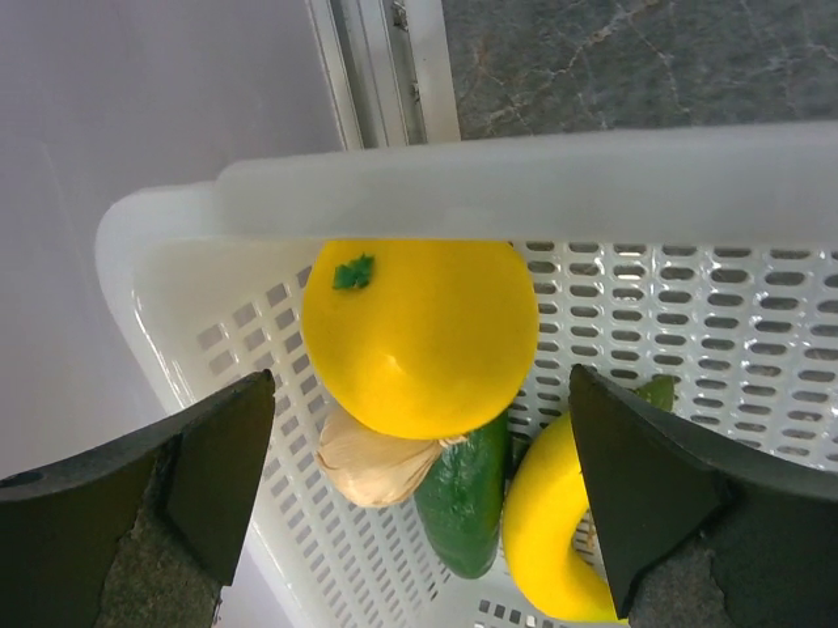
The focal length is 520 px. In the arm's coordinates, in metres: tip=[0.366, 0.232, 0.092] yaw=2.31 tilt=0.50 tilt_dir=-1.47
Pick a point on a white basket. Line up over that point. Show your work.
White basket: at (204, 262)
Going straight down, the gripper lands at: (420, 379)
Offset right in the image ≈ -0.059 m
Offset up in the image ≈ 0.033 m
Image right, in the arm's axes = (cos(yaw), sin(yaw)) = (cos(2.31), sin(2.31)) = (-0.674, 0.739)
Image up, in the arm's axes = (-sin(yaw), cos(yaw)) = (-0.739, -0.674)
Move = offset right * image right + offset up * image up = -0.059 * (-0.674, 0.739) + 0.033 * (-0.739, -0.674) = (0.015, -0.066) m
Target = tip + move = (0.366, 0.232) + (0.015, -0.066) = (0.381, 0.166) m
Distance to move = sqrt(0.015^2 + (-0.066)^2) = 0.068 m
Lined up before moving (within 0.02 m)? 0.068 >= 0.02, so no
